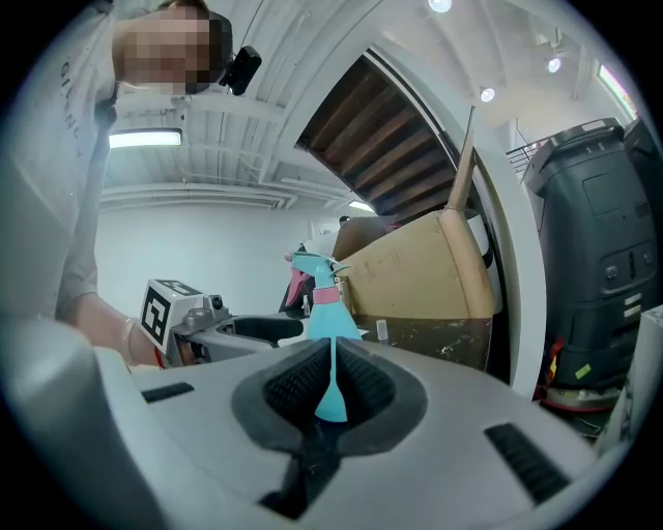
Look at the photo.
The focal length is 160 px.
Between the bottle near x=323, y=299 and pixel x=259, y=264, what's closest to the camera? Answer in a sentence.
Between the bottle near x=323, y=299 and pixel x=259, y=264, the one closer to the camera is the bottle near x=323, y=299.
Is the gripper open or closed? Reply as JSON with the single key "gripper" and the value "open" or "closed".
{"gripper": "open"}
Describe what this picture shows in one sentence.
A fisheye view from a gripper shows a teal and pink spray bottle in front of it, with a person at the left, a cardboard box behind and a large dark machine on the right in a white-walled room.
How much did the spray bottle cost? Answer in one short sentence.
The photo can't tell us what the spray bottle cost.
